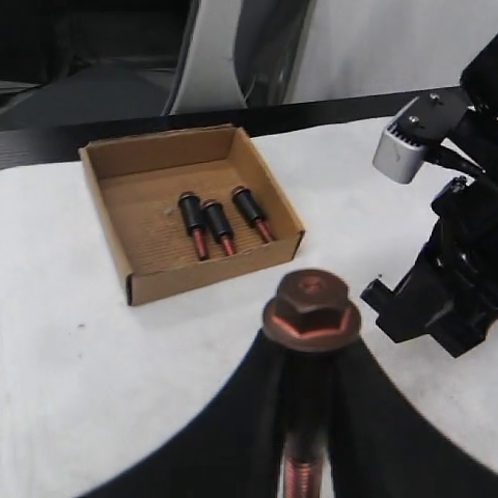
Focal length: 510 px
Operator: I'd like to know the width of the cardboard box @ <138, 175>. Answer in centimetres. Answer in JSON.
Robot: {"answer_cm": 15.9}
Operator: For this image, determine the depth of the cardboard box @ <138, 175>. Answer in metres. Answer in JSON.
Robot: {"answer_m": 0.506}
